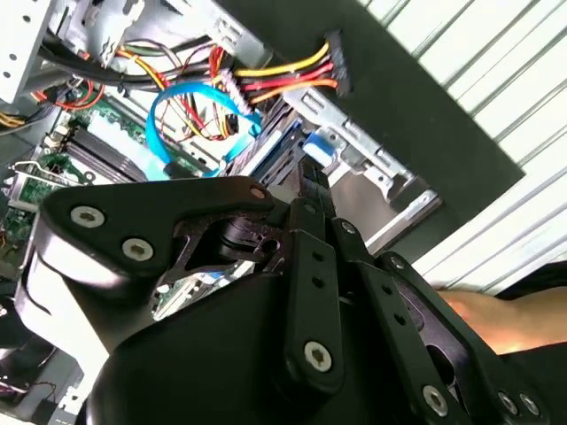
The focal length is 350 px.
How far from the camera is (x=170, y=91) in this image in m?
0.18

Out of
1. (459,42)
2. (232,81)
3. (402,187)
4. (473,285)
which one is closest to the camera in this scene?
(232,81)

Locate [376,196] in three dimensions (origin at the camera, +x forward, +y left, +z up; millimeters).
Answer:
(266, -72, 11)

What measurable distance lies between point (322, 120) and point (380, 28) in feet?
0.15

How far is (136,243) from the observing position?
0.07 metres

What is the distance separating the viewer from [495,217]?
386 mm

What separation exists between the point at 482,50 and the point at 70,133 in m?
0.38

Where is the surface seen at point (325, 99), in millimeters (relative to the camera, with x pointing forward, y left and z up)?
(161, -20, 51)

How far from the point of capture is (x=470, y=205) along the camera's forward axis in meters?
0.18

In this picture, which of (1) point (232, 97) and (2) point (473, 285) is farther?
(2) point (473, 285)

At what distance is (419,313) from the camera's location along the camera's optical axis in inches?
4.29

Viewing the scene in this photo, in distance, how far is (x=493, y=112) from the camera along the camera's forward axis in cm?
33.1

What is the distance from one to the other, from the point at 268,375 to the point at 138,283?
0.03 m

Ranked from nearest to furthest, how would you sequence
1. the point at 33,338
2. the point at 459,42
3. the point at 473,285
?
the point at 459,42 < the point at 33,338 < the point at 473,285

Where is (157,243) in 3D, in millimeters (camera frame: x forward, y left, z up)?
(76, 27, -7)

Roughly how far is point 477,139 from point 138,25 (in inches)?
11.09

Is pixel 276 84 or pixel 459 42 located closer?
pixel 276 84

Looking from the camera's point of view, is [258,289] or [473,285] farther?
[473,285]

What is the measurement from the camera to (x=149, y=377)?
55 millimetres

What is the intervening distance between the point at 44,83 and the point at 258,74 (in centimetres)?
20.3

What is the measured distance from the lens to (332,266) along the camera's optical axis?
9.3 centimetres

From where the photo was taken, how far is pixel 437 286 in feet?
1.44

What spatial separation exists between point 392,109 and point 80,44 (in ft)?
0.76
